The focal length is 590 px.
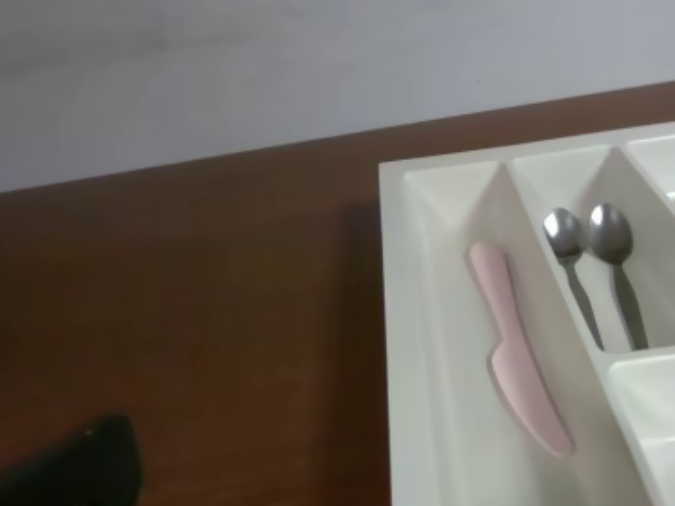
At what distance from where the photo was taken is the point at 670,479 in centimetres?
24.9

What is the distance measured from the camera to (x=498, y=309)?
0.359 metres

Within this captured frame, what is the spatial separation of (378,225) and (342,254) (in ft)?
0.137

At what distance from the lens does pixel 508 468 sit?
0.271 m

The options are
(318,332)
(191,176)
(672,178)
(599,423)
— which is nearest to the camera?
(599,423)

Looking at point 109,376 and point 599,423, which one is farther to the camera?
point 109,376

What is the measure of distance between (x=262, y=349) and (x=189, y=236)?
16.7 centimetres

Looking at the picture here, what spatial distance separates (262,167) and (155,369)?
262 millimetres

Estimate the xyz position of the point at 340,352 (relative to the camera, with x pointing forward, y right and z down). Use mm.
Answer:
(358, 3, 60)

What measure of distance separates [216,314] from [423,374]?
0.609ft

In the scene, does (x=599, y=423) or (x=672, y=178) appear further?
(x=672, y=178)

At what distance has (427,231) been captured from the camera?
42.9 centimetres

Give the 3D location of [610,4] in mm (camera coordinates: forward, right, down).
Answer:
(544, 270, -247)

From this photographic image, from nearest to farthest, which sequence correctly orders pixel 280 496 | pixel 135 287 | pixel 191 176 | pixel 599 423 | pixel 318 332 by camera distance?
1. pixel 599 423
2. pixel 280 496
3. pixel 318 332
4. pixel 135 287
5. pixel 191 176

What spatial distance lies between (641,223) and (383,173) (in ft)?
0.599

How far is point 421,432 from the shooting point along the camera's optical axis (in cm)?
24.4

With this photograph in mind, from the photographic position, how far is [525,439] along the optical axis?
0.282 m

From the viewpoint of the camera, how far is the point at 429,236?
16.84 inches

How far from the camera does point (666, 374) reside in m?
0.248

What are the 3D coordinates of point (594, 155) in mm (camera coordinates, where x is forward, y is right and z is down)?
(402, 185, -70)

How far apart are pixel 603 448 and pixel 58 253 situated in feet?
1.484

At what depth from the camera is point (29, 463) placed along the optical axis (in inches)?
3.17

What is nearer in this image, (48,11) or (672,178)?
(672,178)
